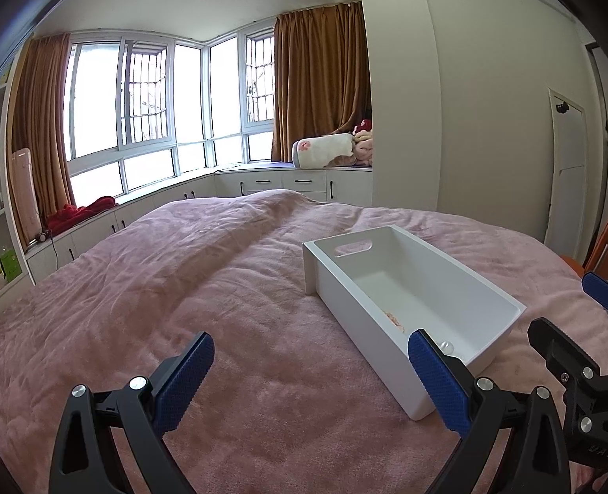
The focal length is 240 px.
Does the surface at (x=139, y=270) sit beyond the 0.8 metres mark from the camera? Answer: No
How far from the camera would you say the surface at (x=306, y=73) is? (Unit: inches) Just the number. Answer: 71.8
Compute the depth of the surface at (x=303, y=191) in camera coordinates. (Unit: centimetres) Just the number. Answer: 182.4
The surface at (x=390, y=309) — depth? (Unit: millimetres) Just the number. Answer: 364
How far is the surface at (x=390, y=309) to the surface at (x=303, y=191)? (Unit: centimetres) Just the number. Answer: 155.8
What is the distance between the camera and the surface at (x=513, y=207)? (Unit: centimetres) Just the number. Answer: 102.3
